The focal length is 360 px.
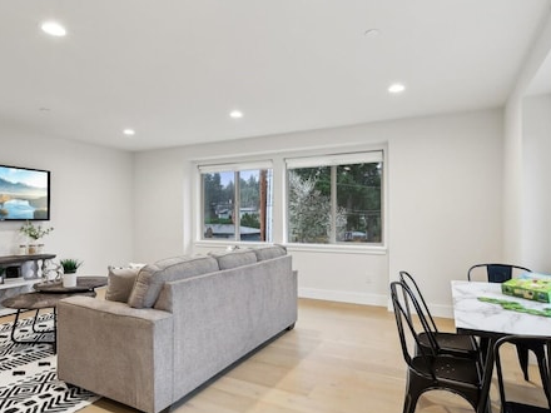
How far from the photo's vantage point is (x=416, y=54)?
2814mm

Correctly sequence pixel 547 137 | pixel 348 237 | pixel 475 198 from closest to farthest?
1. pixel 547 137
2. pixel 475 198
3. pixel 348 237

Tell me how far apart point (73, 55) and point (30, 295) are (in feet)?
7.07

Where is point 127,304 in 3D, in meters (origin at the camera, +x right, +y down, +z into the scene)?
(-0.97, 0.64, 2.29)

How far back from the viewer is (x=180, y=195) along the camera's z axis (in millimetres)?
6230

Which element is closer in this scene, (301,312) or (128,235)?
(301,312)

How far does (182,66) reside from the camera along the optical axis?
116 inches

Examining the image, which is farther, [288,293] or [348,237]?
[348,237]

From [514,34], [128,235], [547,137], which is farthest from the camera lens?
[128,235]

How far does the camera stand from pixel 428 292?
4.53m

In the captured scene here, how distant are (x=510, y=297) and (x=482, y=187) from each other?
8.23ft

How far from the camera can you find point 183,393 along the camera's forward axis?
87.8 inches

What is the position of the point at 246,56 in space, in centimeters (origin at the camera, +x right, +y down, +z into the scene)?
(-23, -114, 280)

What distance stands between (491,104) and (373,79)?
1669mm

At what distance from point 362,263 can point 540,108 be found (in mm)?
2668

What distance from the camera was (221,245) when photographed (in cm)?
610

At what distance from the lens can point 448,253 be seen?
444 centimetres

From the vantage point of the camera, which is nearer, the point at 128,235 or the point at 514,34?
the point at 514,34

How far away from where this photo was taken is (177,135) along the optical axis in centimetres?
536

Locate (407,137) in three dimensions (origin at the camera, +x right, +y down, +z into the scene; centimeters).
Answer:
(163, -86, 465)

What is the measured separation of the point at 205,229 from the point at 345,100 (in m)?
3.54

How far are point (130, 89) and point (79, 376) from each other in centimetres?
251

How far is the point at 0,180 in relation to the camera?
4.50 meters
